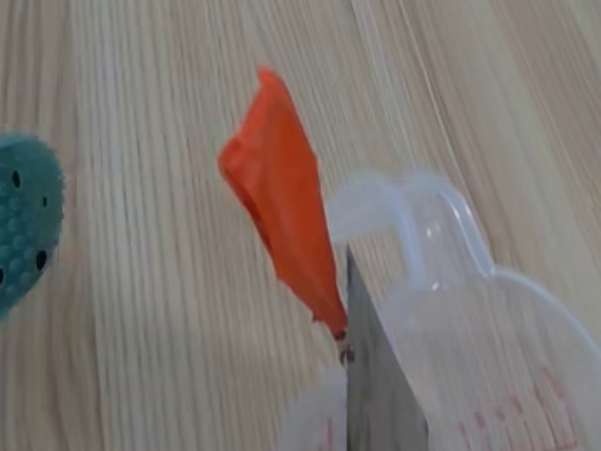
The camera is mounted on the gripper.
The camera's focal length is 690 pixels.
**Question:** Along the viewing direction, how far away is pixel [122, 389], in cm?
**Answer:** 23.5 centimeters

**Question:** Along the viewing direction, how far away is pixel [272, 326], in cm?
**Answer:** 26.3 centimeters

**Question:** Along the viewing direction, how far away is pixel [211, 249], in cm?
**Answer:** 26.7 centimeters

